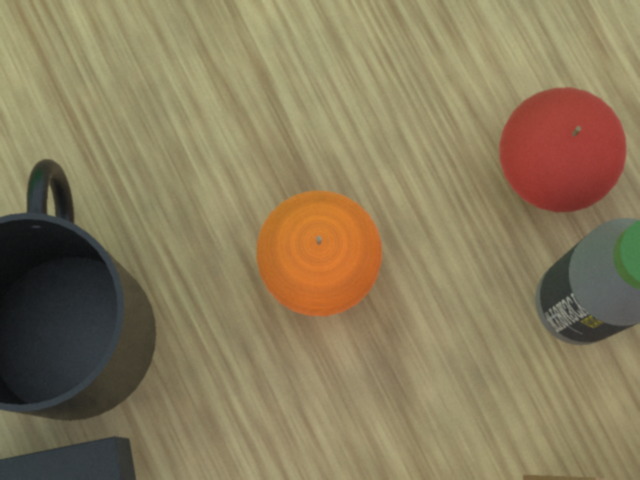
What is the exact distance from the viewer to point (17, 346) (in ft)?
2.092

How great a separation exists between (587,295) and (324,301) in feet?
0.439

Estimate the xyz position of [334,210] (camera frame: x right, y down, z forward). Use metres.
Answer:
(0.007, -0.015, 0.598)

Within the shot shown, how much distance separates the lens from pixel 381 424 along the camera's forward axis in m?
0.633

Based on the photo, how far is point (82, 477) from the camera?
0.583 meters

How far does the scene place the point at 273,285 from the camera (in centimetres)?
60.4

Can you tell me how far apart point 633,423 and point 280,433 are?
0.620 feet

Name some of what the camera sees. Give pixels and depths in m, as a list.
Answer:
- mug [66,312]: 0.641 m

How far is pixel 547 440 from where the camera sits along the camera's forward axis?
632 millimetres

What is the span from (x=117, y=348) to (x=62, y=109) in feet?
0.605

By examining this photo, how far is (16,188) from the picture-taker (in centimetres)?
65.8

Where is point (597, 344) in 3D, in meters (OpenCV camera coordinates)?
(0.150, 0.057, 0.641)

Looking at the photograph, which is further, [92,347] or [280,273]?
[92,347]

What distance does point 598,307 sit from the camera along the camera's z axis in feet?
1.761

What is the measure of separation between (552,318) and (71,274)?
259 mm

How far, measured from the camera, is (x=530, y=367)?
639mm

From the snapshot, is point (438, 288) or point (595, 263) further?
point (438, 288)
